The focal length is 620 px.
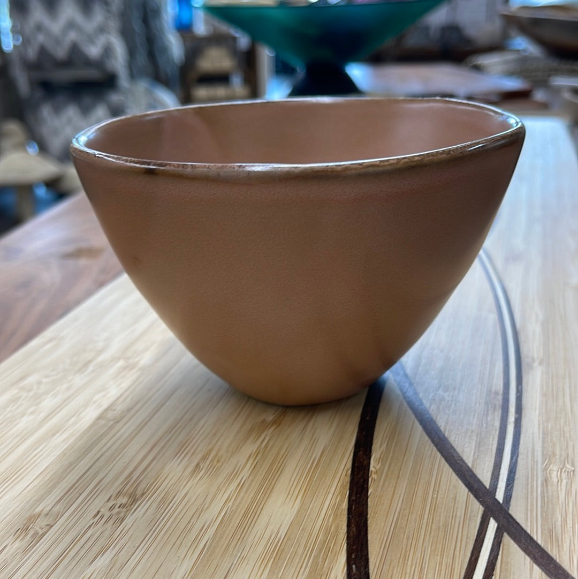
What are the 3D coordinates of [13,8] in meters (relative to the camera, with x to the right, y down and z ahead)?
(-0.99, -1.01, 2.22)

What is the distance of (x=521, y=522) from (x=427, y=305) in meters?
0.10

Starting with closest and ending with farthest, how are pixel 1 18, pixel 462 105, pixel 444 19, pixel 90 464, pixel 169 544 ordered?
1. pixel 169 544
2. pixel 90 464
3. pixel 462 105
4. pixel 1 18
5. pixel 444 19

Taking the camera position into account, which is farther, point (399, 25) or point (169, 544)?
point (399, 25)

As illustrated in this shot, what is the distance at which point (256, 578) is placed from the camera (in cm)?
23

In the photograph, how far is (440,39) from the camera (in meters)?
3.20

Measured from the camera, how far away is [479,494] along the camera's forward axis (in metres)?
0.27

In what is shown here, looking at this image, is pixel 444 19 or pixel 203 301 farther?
pixel 444 19

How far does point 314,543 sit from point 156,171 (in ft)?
0.52

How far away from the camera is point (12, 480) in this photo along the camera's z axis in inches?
11.2

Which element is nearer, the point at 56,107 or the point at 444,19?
the point at 56,107

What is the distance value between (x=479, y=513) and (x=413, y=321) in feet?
0.29

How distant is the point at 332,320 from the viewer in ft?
0.87

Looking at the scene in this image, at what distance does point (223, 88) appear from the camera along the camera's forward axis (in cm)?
342

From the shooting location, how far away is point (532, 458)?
0.96 ft

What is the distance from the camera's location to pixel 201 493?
27 centimetres

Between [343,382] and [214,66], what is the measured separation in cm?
335

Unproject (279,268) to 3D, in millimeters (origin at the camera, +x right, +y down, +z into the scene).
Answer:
(-4, -8, 244)

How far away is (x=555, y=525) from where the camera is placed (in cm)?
26

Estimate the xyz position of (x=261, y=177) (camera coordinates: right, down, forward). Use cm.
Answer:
(-1, -4, 22)

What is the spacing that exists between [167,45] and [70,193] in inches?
35.8

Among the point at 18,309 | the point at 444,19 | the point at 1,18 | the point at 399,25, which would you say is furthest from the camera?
the point at 444,19

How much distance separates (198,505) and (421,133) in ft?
0.90
